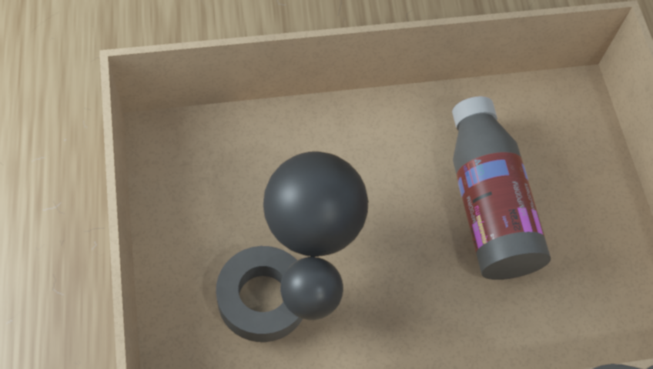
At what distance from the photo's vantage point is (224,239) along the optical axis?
1.986 feet

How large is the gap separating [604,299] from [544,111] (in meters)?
0.152

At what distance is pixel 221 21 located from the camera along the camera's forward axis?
27.26 inches

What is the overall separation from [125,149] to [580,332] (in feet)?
1.117

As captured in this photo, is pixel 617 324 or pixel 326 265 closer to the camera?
pixel 326 265

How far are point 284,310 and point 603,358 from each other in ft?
0.704

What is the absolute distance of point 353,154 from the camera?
2.105 ft

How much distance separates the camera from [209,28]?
27.12 inches

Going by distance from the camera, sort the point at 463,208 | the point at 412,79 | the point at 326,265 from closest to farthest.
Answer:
the point at 326,265 < the point at 463,208 < the point at 412,79

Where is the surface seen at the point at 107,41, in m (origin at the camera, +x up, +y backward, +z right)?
(0.111, -0.678, -0.169)

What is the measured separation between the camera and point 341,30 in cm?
60.3

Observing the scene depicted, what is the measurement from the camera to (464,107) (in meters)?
0.625

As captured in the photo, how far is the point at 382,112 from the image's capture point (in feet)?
2.164

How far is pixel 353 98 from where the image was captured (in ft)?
2.178

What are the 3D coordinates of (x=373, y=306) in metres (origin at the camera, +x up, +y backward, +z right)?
(-0.082, -0.590, 0.031)

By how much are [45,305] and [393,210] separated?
0.245m

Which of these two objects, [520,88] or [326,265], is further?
[520,88]

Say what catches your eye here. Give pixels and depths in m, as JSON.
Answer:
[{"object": "ball", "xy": [312, 288], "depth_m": 0.532}, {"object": "bottle", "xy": [497, 194], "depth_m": 0.582}]
